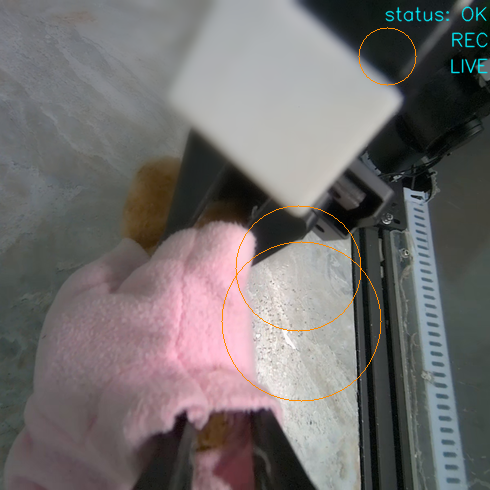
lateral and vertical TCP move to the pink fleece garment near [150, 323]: 0.023 m left, 0.027 m up
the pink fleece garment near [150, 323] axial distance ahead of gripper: 0.011 m
